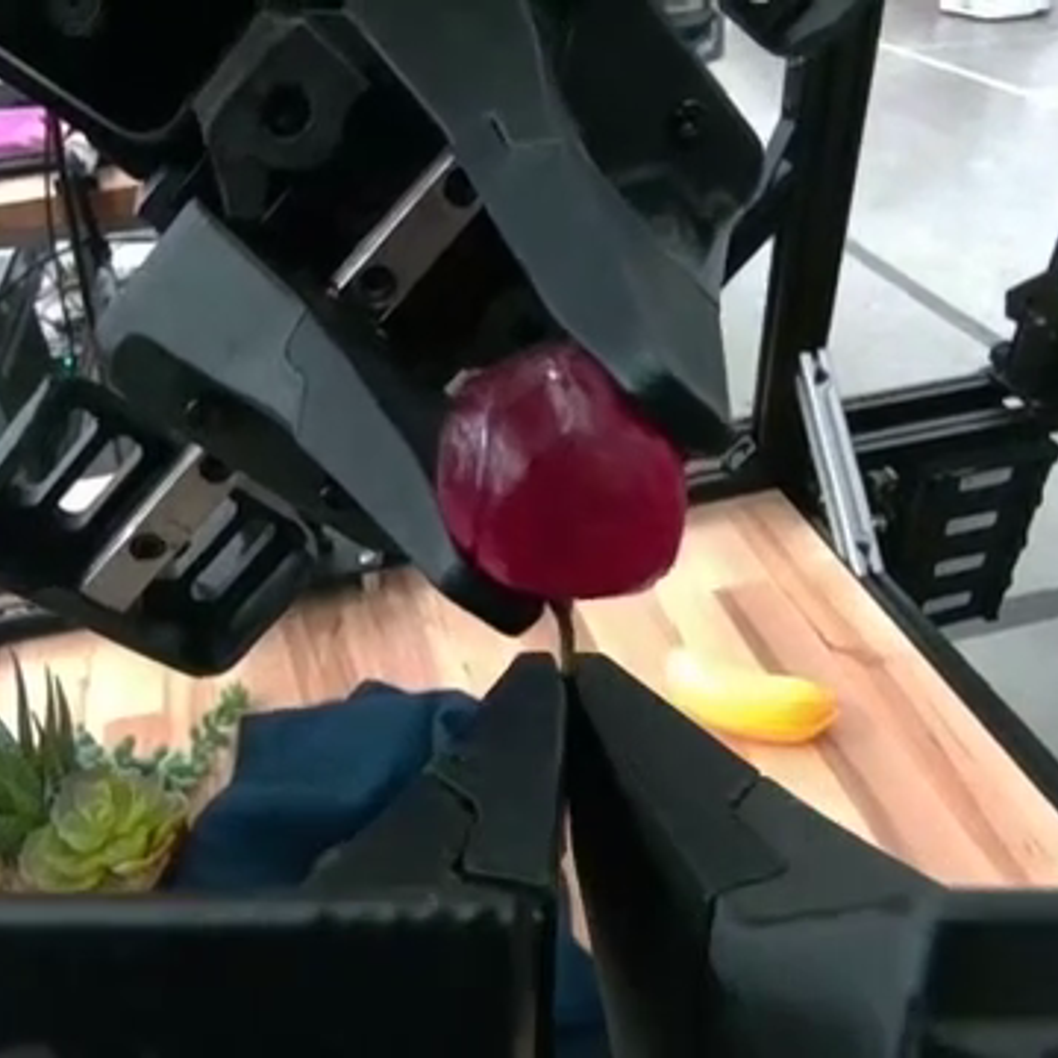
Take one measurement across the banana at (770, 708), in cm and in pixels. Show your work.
Physical size ≈ 9.0 cm
Edges: (668, 683), (830, 723)
Apparent size = sqrt((830 - 668)^2 + (723 - 683)^2) = 167 px
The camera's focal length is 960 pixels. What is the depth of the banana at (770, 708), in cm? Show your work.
Depth = focal length * physical size / apparent size = 960 * 9.0 / 167 = 51.7 cm
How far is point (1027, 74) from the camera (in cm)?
491.9
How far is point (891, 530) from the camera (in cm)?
75.7
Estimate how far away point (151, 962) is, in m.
0.035
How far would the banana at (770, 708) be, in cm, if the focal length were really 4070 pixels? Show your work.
Depth = focal length * physical size / apparent size = 4070 * 9.0 / 167 = 219.3 cm
